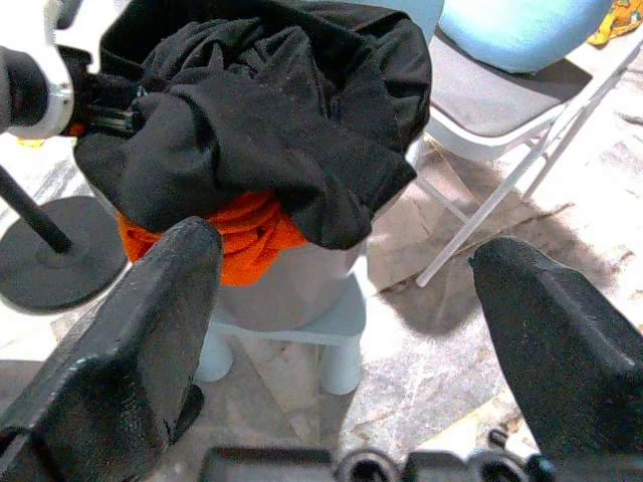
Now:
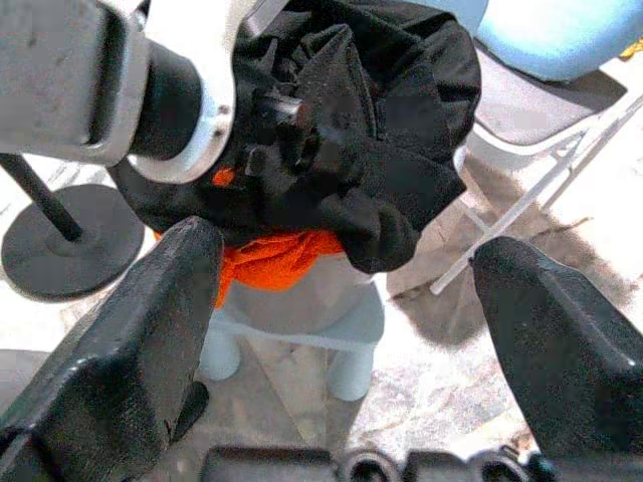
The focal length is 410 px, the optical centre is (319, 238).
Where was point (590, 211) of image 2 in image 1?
[572, 197]
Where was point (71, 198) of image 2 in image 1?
[58, 211]
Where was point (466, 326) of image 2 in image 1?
[453, 317]
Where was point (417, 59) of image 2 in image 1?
[366, 58]
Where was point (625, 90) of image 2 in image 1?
[590, 79]
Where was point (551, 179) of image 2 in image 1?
[525, 167]
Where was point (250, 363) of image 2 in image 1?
[242, 362]
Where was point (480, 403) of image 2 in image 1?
[469, 390]
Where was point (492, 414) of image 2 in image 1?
[481, 400]
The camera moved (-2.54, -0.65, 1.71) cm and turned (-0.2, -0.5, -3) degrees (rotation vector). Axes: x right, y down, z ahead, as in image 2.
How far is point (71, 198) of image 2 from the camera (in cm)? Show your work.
In image 1: (58, 211)
Lens distortion: small
Without the rotation = (58, 211) rotated by (0.2, 0.5, 3) degrees = (65, 196)
Disparity in x = 65 - 71 = -6 px, too small to triangulate
Depth by eye ≈ 96.1 cm
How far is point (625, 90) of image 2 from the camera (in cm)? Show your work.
In image 1: (590, 79)
Lens distortion: small
Without the rotation = (590, 79) rotated by (0.2, 0.5, 3) degrees = (604, 91)
Disparity in x = 604 - 625 = -21 px
Pixels from centre = 604 - 319 = 285 px
Depth = (focal length · move right - pixels from centre · move ahead) / disparity = (410 · (-2.54) - 285 · 1.71) / (-21) = (-1041.4 - 487.35) / (-21) = -1528.75 / (-21) = 72.8 cm
